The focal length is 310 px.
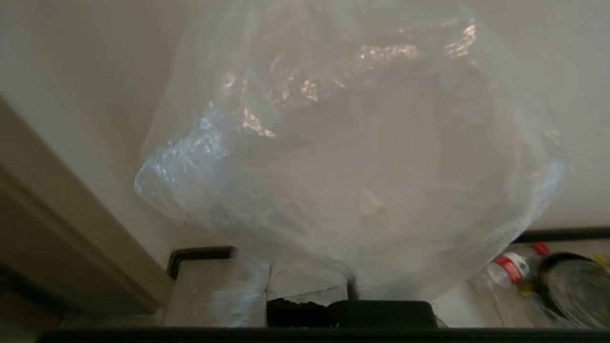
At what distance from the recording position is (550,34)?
424 millimetres

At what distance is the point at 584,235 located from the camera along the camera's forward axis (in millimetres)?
786

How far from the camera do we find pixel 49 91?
0.49 metres

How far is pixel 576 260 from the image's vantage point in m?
0.69

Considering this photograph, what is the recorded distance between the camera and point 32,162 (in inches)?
17.82

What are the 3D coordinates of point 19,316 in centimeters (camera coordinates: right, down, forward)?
(-63.2, 31.4, 67.4)

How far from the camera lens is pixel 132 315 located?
2.487 ft

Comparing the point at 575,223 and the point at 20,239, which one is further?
the point at 575,223

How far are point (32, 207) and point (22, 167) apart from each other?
64 mm

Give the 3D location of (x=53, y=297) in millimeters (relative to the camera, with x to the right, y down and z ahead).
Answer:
(-594, 292, 715)

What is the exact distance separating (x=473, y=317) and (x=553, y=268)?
0.696 ft

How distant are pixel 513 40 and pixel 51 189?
72.7 cm

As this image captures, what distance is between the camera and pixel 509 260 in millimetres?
714

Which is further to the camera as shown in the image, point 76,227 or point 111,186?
point 111,186

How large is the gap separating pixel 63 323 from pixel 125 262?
328 mm

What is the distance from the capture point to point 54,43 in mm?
440

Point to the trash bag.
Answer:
(343, 157)

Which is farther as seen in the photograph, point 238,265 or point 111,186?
point 238,265
